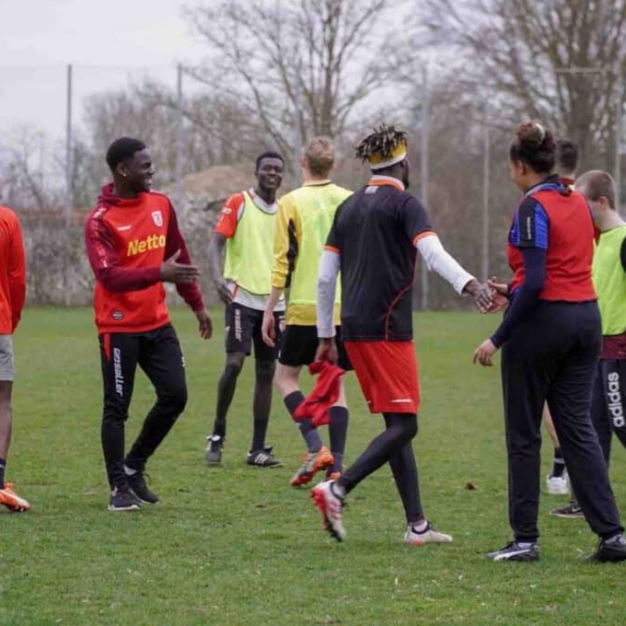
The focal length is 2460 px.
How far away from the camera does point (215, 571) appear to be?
10.7 metres

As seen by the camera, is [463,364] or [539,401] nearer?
[539,401]

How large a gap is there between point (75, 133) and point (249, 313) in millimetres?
46069

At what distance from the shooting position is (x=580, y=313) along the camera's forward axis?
10918mm

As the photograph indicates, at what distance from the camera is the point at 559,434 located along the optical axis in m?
11.3

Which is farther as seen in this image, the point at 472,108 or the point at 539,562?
the point at 472,108

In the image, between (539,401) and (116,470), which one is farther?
(116,470)

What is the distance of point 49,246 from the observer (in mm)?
62613

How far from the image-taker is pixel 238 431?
2046cm

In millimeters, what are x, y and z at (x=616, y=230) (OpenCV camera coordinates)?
(1658, -450, 13419)

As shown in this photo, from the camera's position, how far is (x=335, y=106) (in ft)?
242

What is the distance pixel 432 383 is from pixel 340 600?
19375 millimetres

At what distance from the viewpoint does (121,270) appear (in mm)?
13096

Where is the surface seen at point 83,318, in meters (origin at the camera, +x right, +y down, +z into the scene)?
(-5.04, 0.13, 53.98)

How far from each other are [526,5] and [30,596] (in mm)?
66074

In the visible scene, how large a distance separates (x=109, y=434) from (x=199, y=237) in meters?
53.8

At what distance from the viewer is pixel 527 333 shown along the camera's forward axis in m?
10.9

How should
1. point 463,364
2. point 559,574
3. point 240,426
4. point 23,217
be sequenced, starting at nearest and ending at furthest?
point 559,574, point 240,426, point 463,364, point 23,217

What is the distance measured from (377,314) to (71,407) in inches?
464

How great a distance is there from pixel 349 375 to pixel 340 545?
18.8 meters

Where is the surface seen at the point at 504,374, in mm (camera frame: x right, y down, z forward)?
(874, 279, 11192)

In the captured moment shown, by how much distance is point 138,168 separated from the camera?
1346 cm

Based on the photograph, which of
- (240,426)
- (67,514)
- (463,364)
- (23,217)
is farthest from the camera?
(23,217)
